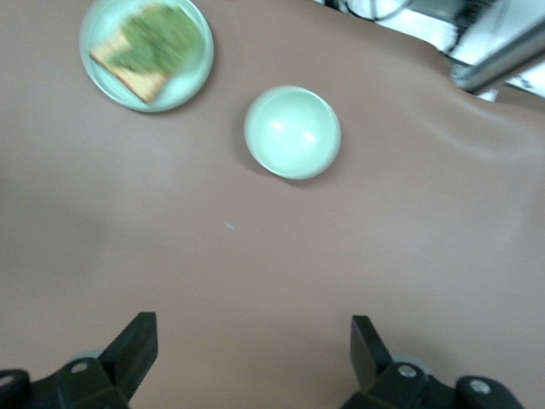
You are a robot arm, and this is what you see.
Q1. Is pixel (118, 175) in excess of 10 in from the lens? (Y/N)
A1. Y

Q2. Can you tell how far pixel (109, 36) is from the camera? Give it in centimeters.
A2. roughly 52.2 cm

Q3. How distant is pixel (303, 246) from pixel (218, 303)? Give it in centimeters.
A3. roughly 16.7 cm

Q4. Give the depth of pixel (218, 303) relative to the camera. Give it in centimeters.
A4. roughly 53.7 cm

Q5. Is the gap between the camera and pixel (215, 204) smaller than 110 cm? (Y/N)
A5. Y

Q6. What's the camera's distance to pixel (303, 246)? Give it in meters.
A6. roughly 0.544 m

